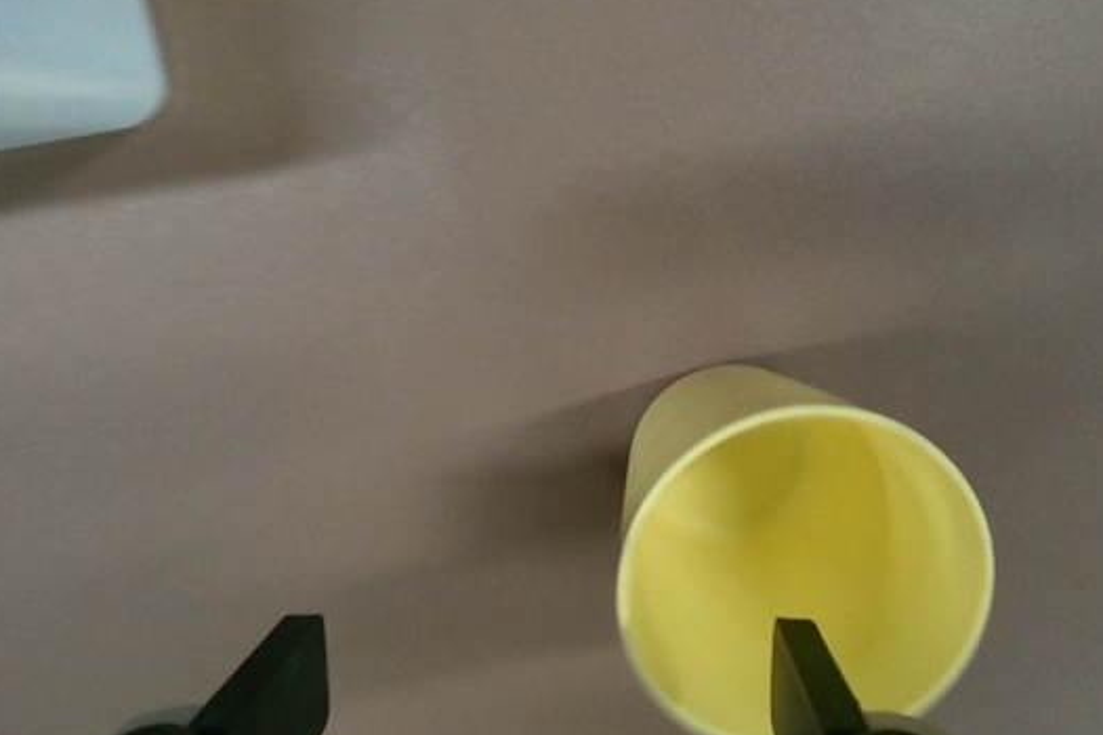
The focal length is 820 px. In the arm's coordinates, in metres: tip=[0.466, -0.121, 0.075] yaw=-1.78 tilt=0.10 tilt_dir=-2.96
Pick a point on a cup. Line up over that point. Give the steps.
Cup: pixel (782, 500)
Spot straight below the gripper: (554, 525)
Gap right in the picture: about 0.067 m
Gap up in the picture: about 0.005 m
Picture right, in the arm's axes = (cos(yaw), sin(yaw)) = (cos(-1.78), sin(-1.78)) = (-0.208, -0.978)
Picture up, in the arm's axes = (-sin(yaw), cos(yaw)) = (0.978, -0.208)
Move = gap right * picture right + gap up * picture up = 0.067 * (-0.208, -0.978) + 0.005 * (0.978, -0.208) = (-0.009, -0.067) m
Goal = tip + move = (0.466, -0.121) + (-0.009, -0.067) = (0.457, -0.188) m
Length of the move = sqrt((-0.009)^2 + (-0.067)^2) = 0.068 m
Lined up already (within 0.02 m)? 0.068 >= 0.02, so no
